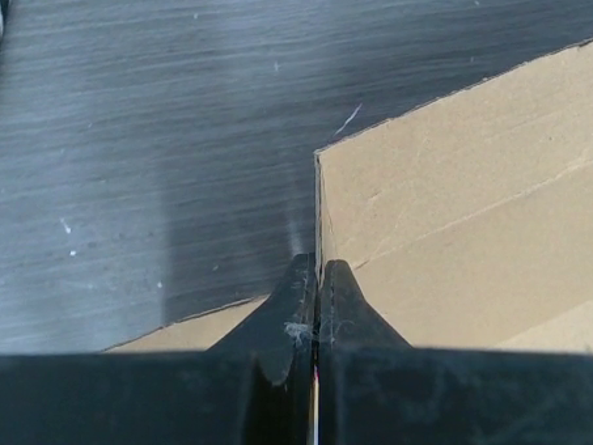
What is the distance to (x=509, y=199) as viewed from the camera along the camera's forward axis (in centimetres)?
22.4

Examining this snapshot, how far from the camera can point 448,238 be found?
0.748 feet

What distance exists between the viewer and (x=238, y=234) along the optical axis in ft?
1.09

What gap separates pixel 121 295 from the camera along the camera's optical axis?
330 millimetres

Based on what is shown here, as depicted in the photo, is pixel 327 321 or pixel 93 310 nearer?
pixel 327 321

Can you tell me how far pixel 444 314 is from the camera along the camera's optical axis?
0.912 feet

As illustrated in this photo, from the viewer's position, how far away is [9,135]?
1.001 feet

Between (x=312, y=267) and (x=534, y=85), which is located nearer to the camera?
(x=312, y=267)

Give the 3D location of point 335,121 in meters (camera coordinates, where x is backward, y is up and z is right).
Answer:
(-0.324, 0.065, 0.025)

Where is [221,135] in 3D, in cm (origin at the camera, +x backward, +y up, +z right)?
(-31.8, 5.4, -4.6)

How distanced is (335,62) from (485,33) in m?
0.10

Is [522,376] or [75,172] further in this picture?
[75,172]

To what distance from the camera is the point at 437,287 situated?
254 millimetres

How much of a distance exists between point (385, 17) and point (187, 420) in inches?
12.65

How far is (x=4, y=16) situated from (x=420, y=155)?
0.25 meters

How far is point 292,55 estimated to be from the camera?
0.31 m

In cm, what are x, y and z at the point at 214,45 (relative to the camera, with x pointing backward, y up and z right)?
(-30.8, 10.7, -5.0)

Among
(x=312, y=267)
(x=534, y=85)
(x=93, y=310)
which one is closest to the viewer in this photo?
(x=312, y=267)

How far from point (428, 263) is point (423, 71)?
14.7 centimetres

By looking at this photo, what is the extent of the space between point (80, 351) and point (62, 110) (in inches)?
5.94

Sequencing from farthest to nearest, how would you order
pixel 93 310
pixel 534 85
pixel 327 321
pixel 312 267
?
pixel 93 310 → pixel 534 85 → pixel 312 267 → pixel 327 321

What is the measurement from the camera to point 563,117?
196 millimetres

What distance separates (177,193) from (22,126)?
0.10 meters
